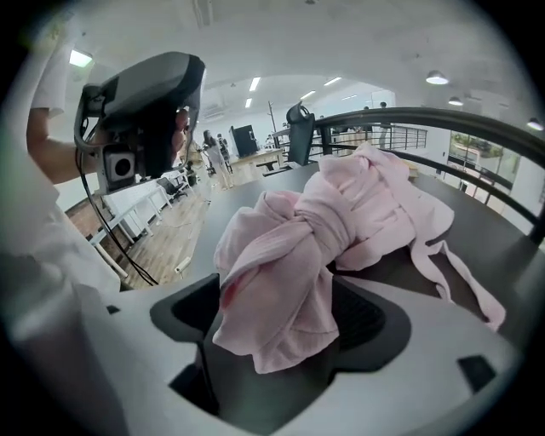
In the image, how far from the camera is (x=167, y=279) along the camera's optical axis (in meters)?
1.103

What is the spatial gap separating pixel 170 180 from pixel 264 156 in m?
3.771

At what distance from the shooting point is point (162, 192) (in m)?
3.113

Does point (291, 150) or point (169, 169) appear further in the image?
point (291, 150)

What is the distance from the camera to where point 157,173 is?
10.9cm

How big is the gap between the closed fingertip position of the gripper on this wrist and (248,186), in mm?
470

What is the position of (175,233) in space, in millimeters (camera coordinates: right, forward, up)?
(-1724, 1925, -345)

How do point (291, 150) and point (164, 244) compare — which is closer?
point (291, 150)

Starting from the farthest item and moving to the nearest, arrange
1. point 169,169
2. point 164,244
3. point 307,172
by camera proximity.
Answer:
1. point 164,244
2. point 307,172
3. point 169,169

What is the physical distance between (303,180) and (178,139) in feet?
1.361

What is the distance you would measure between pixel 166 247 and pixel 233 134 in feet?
6.556

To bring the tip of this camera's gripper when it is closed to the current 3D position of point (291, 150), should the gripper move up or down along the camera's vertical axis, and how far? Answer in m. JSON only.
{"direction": "up", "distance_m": 0.704}

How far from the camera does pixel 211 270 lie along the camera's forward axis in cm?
18.9

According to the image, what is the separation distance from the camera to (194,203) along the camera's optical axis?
120.28 inches

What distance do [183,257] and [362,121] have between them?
2.192 metres

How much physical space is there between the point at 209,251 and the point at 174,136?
0.211m

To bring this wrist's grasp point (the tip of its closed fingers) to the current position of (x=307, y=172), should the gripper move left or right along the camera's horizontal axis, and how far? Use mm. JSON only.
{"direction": "right", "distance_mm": 154}

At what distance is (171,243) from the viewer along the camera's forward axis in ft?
5.550

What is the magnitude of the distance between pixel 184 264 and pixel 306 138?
5.882 feet

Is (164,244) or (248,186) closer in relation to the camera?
(248,186)

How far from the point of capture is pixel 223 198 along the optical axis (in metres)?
0.479

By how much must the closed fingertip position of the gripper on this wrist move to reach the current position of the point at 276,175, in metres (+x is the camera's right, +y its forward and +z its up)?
(0.020, 0.477, 0.233)

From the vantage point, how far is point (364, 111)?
1.733ft

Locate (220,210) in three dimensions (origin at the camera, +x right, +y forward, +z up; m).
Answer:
(-0.171, 0.391, 0.011)

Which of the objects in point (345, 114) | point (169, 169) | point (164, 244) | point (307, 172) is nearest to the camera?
point (169, 169)

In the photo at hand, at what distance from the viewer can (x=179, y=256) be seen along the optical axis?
142.2 cm

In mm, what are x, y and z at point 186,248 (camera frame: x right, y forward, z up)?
(-1207, 1554, -474)
